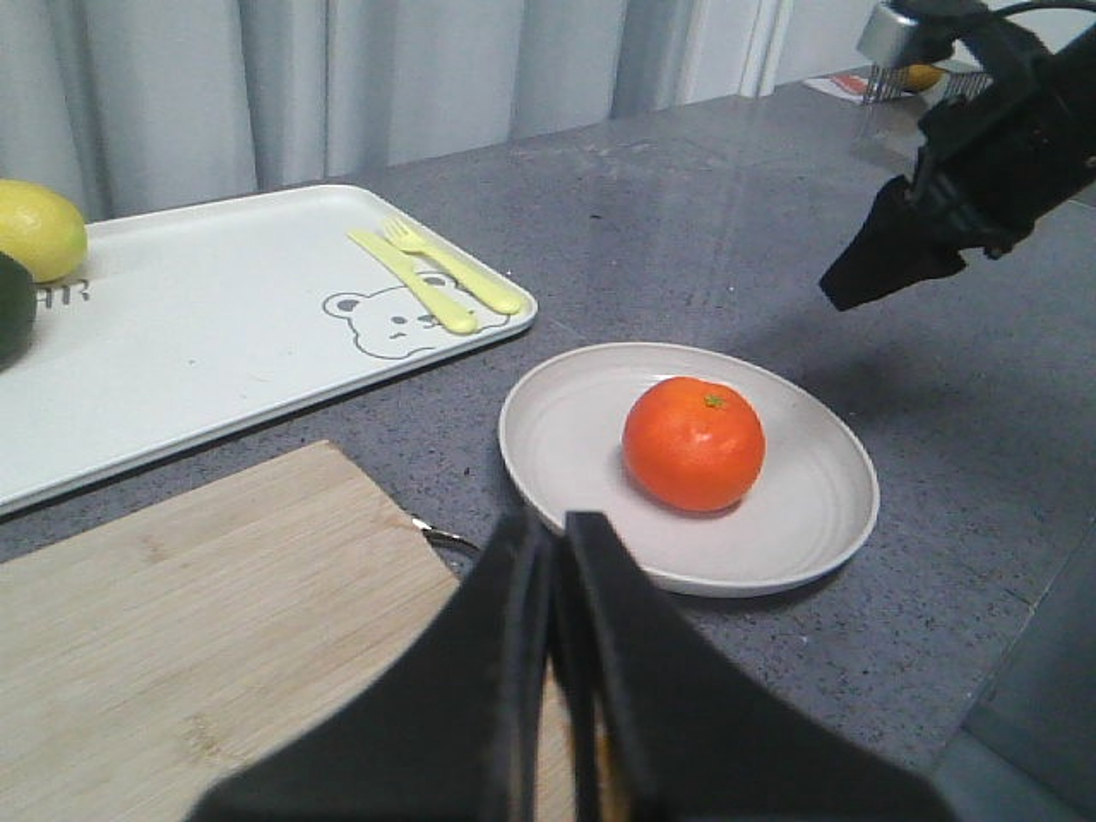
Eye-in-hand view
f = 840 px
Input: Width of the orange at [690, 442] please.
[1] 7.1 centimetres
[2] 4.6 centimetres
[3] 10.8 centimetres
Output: 1
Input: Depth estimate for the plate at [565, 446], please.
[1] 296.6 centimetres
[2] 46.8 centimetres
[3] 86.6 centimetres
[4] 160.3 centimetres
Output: 2
